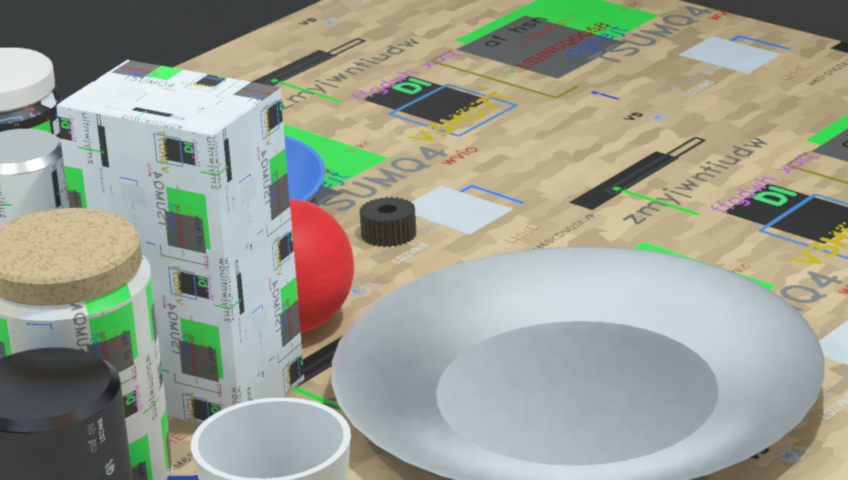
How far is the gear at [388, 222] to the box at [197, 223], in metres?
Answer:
0.25
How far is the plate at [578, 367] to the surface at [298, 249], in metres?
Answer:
0.17
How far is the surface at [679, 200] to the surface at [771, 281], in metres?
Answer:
0.12
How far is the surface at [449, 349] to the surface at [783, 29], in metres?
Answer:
0.52
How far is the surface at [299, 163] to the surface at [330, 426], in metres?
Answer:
0.43
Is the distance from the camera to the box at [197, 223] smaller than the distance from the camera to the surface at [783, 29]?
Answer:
yes
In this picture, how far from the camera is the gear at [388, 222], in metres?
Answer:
1.45
